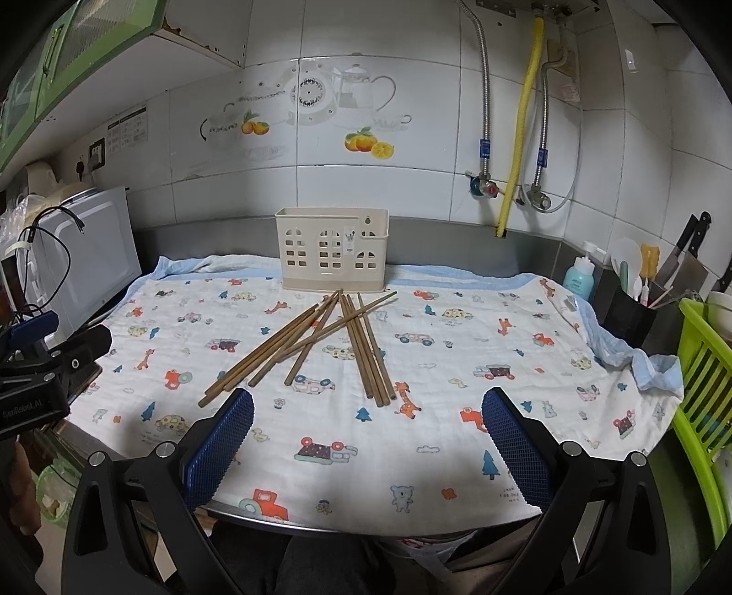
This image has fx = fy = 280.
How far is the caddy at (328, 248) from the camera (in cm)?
49.7
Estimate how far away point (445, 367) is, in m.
0.351
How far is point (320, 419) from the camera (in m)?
0.278
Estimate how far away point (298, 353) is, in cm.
36.5
